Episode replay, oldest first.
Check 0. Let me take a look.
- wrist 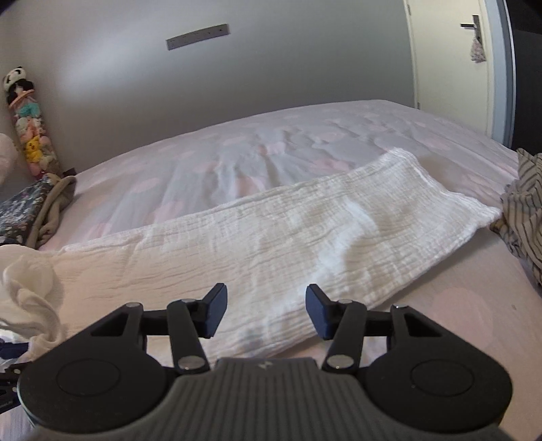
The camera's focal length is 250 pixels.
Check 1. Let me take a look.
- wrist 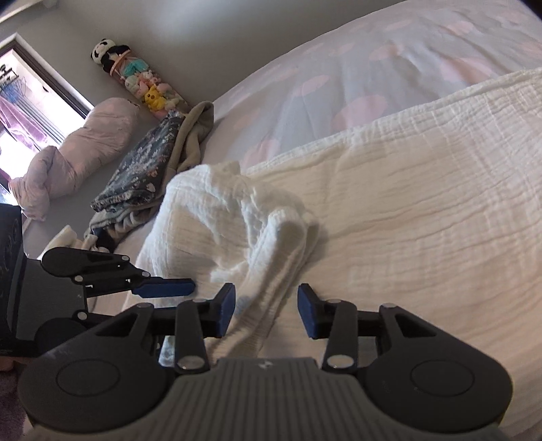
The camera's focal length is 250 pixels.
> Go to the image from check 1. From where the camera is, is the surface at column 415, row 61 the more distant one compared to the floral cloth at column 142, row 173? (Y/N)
N
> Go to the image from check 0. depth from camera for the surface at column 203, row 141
Roughly 77.4 cm.
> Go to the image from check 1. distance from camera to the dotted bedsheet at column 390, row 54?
30.2 cm.
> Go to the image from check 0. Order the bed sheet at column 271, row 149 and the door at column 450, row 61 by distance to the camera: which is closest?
It's the bed sheet.
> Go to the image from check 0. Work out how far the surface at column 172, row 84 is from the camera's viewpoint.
Its depth is about 149.1 cm.
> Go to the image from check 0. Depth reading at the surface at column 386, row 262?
22.5 cm.
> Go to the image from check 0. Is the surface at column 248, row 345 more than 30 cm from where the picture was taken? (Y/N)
N
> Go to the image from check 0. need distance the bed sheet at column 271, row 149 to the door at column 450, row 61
Looks like 178.6 cm.
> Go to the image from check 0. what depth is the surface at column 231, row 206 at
Estimated at 35.9 cm.
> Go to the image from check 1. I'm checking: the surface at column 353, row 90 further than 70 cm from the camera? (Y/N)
N
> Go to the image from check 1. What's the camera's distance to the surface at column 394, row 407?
Looks like 3.8 cm.
